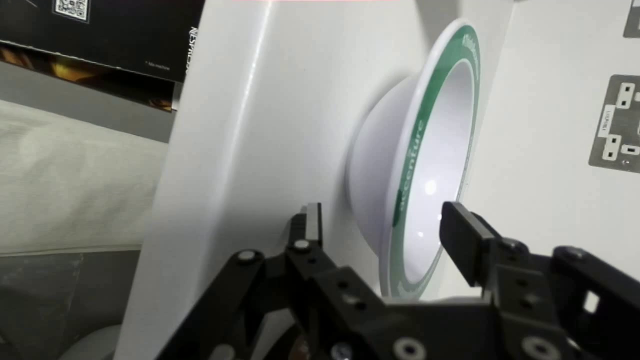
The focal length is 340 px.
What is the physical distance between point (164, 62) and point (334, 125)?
0.16 meters

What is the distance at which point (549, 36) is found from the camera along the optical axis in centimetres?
58.2

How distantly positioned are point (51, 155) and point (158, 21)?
11.8 cm

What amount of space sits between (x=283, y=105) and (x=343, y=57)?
0.05 metres

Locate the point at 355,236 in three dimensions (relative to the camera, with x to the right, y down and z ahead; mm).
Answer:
(27, 38, 227)

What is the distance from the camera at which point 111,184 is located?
26.4 cm

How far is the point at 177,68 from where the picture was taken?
265 mm

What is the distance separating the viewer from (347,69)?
0.566 ft

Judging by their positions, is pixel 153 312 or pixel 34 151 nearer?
pixel 153 312

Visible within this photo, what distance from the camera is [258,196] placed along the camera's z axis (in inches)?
5.38

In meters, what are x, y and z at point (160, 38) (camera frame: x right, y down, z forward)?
(-0.114, -0.104, 0.253)

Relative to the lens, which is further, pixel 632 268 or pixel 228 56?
pixel 632 268

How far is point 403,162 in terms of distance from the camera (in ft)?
0.48

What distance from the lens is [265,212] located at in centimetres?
14.2

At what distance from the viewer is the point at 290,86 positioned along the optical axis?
139mm

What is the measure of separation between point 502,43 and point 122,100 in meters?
0.61

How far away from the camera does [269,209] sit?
14.4cm

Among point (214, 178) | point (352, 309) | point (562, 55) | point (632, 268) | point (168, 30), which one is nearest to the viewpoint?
point (352, 309)

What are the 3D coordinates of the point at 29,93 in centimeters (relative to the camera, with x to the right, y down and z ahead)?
(-18.6, -5.6, 22.3)

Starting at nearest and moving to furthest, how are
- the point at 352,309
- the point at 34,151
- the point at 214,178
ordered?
1. the point at 352,309
2. the point at 214,178
3. the point at 34,151

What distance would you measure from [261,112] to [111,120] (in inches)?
7.82

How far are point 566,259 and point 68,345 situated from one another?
0.35 m

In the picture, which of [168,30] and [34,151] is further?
[168,30]
